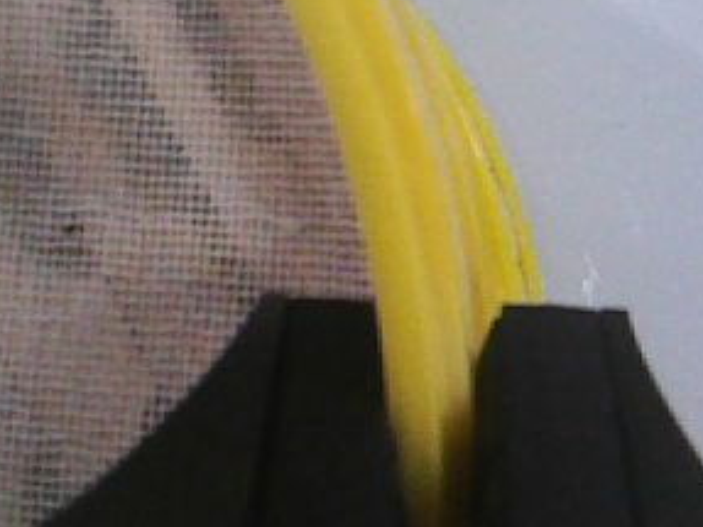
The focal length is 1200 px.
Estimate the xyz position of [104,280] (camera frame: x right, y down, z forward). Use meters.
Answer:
(-0.029, 0.002, 0.145)

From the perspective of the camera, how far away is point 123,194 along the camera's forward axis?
0.143 m

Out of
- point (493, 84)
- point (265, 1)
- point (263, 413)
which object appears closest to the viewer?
point (263, 413)

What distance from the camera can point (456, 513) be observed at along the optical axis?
0.328ft

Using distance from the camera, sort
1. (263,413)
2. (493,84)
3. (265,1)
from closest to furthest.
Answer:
(263,413), (265,1), (493,84)

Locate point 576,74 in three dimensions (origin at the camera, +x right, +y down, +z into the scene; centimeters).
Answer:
(4.3, -3.6, 22.4)

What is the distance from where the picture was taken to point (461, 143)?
127 millimetres

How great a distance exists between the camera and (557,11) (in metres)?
0.224

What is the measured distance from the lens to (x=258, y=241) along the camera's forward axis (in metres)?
0.139

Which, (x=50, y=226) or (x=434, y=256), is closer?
(x=434, y=256)

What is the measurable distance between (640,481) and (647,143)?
0.143 metres

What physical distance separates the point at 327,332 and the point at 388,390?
10 millimetres

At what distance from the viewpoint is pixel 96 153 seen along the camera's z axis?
0.143 m

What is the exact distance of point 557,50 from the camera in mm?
225

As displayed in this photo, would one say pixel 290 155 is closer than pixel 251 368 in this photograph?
No

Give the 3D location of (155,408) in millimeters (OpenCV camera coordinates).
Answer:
(-23, 16, 145)

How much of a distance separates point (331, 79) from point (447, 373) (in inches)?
1.03

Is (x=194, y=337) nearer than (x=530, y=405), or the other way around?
(x=530, y=405)

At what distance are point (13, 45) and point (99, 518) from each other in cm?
7.8

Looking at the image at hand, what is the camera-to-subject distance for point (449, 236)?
0.101 meters

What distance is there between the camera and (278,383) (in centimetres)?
10.0

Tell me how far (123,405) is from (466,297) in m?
0.057

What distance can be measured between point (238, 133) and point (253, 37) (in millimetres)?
11
